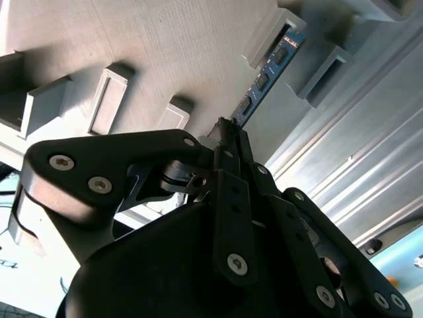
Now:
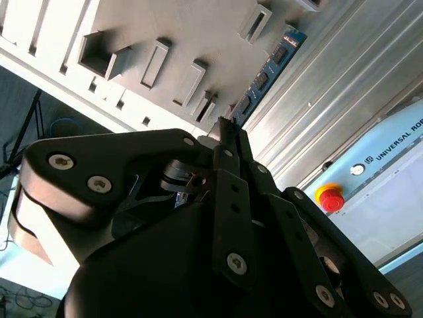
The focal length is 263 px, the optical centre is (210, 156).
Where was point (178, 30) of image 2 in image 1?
[143, 50]
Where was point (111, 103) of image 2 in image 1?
hidden
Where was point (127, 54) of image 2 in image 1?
[66, 87]
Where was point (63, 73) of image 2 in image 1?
out of view
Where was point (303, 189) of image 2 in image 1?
hidden
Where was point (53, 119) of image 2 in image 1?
hidden
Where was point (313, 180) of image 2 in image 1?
hidden
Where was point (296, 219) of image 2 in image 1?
on the gripper
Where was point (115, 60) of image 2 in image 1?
[33, 103]
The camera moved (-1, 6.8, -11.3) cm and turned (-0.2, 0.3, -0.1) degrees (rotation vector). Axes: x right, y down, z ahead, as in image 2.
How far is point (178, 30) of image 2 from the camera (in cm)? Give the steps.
Match in image 1: (143, 50)
Lens distortion: small
Without the rotation = (143, 50) rotated by (0.2, -0.3, 0.1) degrees = (142, 49)
Disparity in x = 142 - 178 = -36 px
Pixels from centre = 142 - 210 = -68 px
Depth = (focal length · move right - pixels from centre · move ahead) / disparity = (263 · (-1) - (-68) · (-11.3)) / (-36) = (-263 - 768.4) / (-36) = -1031.4 / (-36) = 28.7 cm
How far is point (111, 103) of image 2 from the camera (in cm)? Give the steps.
Match in image 1: hidden, so can't triangulate
Depth by eye ≈ 34.5 cm
